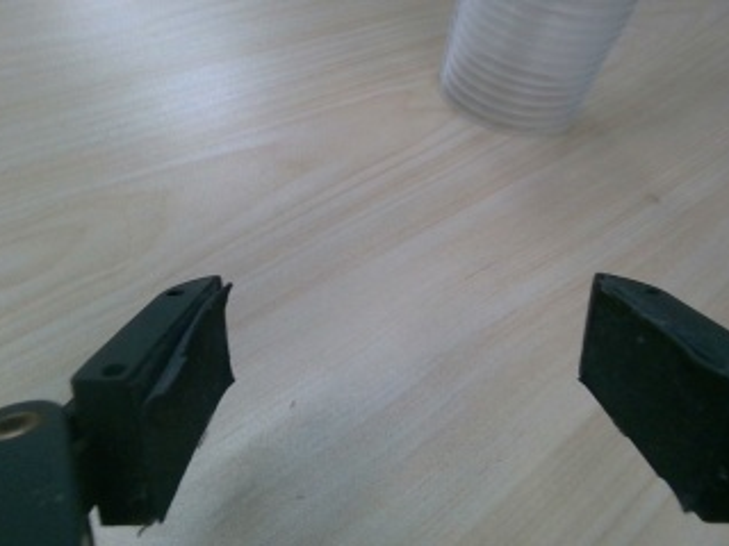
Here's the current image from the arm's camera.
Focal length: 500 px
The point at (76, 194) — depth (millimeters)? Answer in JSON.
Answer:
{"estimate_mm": 174}
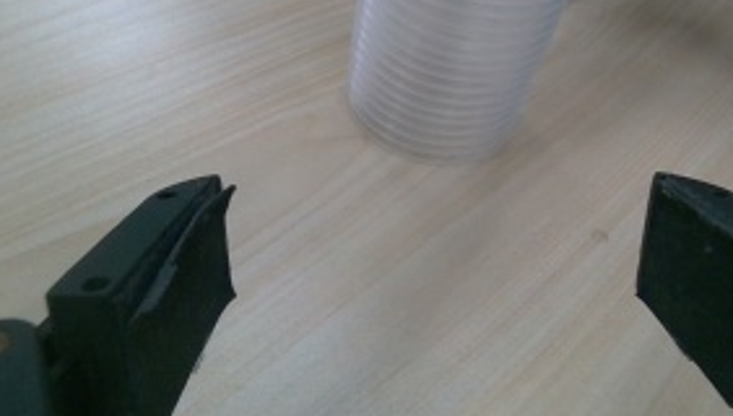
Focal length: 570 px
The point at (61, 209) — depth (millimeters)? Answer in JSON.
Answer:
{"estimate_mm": 182}
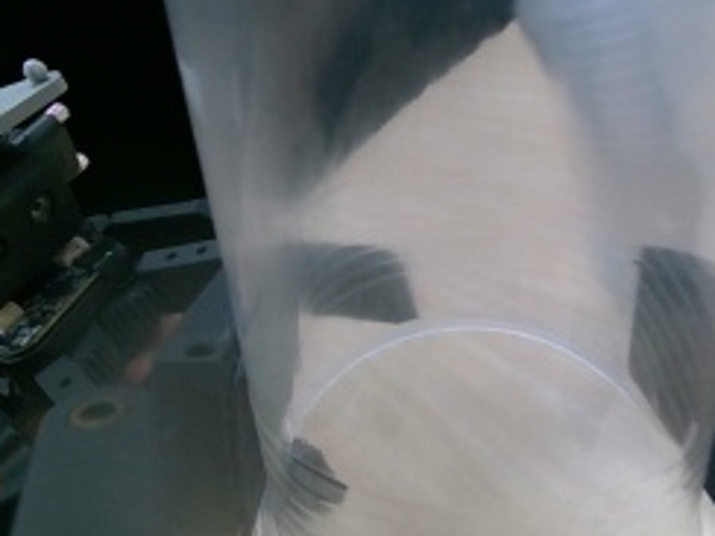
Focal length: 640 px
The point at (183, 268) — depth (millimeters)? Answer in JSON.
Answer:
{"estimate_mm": 201}
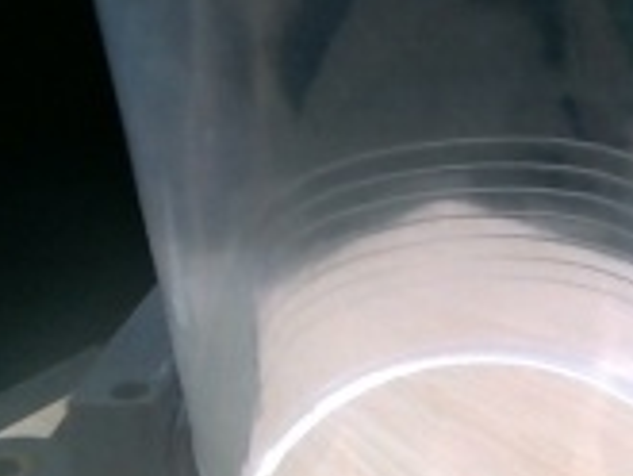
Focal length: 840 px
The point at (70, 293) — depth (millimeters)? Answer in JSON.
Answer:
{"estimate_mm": 858}
